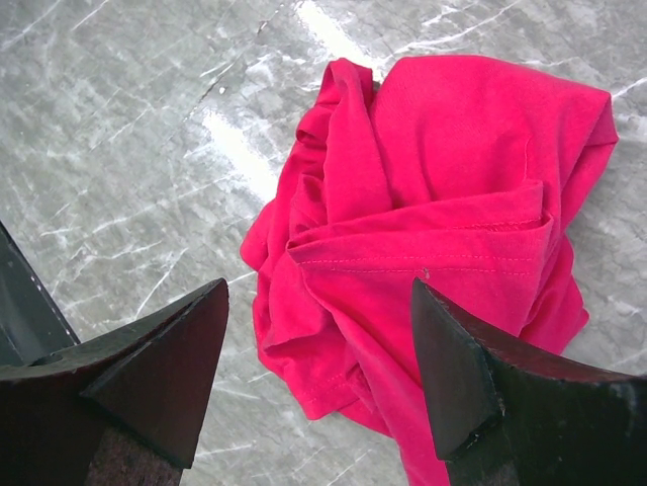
point (375, 68) depth ... 266mm.
point (292, 98) to point (575, 78) depth separation ... 54mm.
closest between point (433, 147) and point (152, 271) ... Point (433, 147).
farther from viewpoint point (503, 327) vs point (614, 104) ... Point (614, 104).
straight-line distance point (503, 327) to point (614, 104) ... 149mm.
